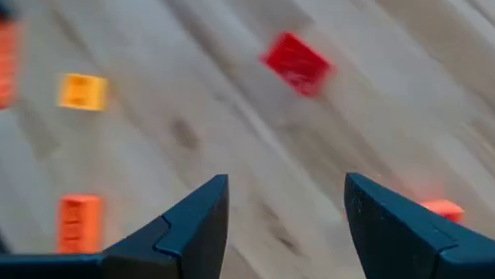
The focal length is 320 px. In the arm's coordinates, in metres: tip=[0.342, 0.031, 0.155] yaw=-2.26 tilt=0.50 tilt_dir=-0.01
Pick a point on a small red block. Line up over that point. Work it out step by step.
Small red block: at (297, 61)
Spot straight below the gripper: (335, 159)
Error right in the image ≈ -0.027 m
Error up in the image ≈ 0.076 m
Image right, in the arm's axes = (cos(yaw), sin(yaw)) = (cos(-2.26), sin(-2.26)) = (-0.636, -0.772)
Image up, in the arm's axes = (-sin(yaw), cos(yaw)) = (0.772, -0.636)
Move = error right × image right + error up × image up = -0.027 × (-0.636, -0.772) + 0.076 × (0.772, -0.636) = (0.076, -0.027) m
Goal = tip + move = (0.342, 0.031) + (0.076, -0.027) = (0.418, 0.004) m
Distance to move = √(0.076² + (-0.027)²) = 0.081 m
Lined up before moving (within 0.02 m)? 0.081 ≥ 0.02, so no
